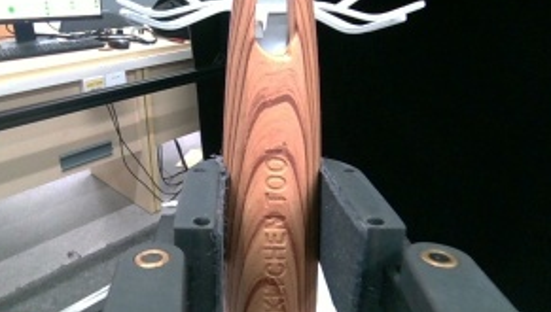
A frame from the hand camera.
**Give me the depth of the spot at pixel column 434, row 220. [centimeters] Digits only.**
117

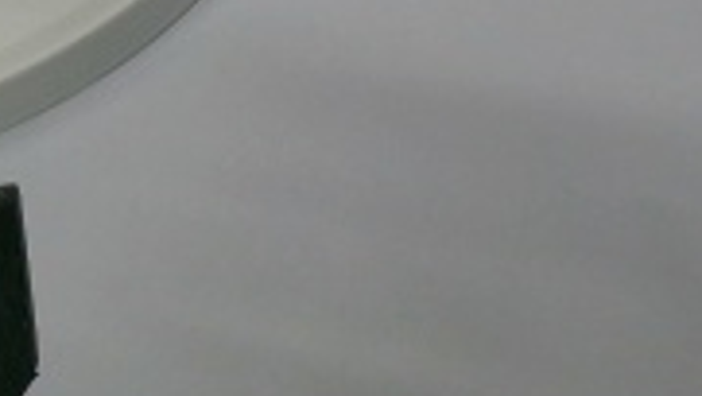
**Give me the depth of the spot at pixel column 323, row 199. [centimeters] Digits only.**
16

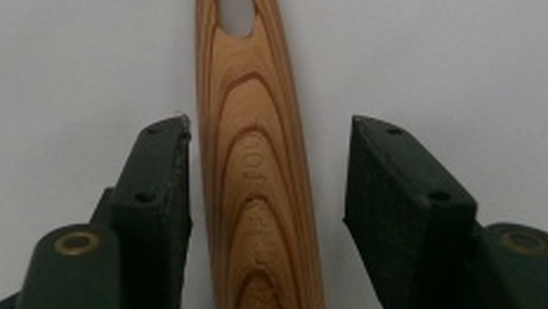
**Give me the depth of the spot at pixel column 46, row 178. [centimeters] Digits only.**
12

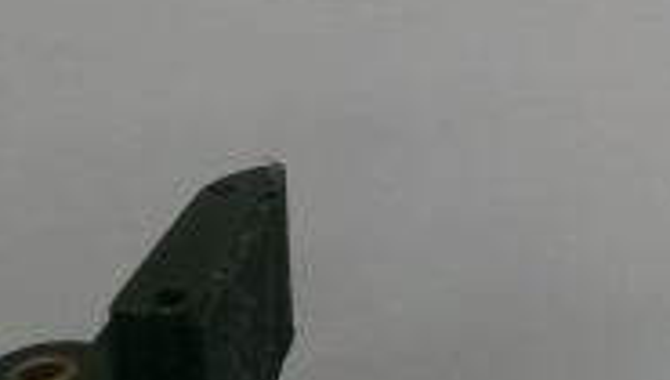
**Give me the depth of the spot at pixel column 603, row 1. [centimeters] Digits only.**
23

